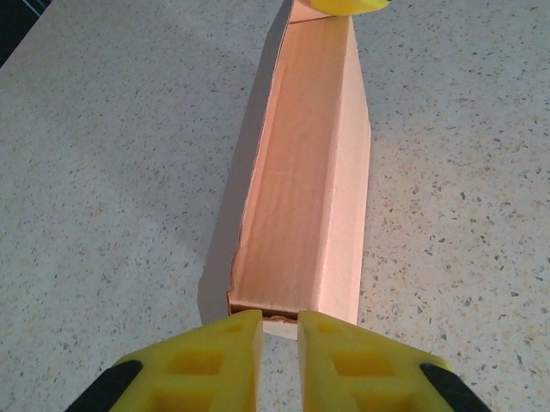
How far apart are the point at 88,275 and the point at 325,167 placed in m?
0.24

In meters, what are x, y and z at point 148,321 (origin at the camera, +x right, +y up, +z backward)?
(-0.091, -0.084, -0.240)

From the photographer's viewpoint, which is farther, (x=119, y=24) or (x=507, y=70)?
(x=119, y=24)

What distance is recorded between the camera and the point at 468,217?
20.8 cm

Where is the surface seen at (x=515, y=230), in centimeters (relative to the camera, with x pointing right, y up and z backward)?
(14.3, -1.5, -19.7)

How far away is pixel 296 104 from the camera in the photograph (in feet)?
0.47

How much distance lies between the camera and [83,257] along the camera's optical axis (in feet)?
0.93

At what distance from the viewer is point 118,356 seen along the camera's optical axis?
235mm

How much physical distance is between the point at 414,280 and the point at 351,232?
68 millimetres

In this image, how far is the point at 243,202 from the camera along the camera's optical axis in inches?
4.79

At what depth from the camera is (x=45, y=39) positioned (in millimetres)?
483

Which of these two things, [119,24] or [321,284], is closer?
[321,284]

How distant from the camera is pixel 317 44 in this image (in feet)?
0.54

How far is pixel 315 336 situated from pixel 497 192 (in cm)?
19.3

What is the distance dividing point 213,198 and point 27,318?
0.600 ft

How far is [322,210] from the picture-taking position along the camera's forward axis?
120mm

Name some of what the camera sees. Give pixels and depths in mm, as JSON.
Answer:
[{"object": "paper box", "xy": [300, 172], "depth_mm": 127}]

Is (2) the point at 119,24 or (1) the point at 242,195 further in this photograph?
(2) the point at 119,24
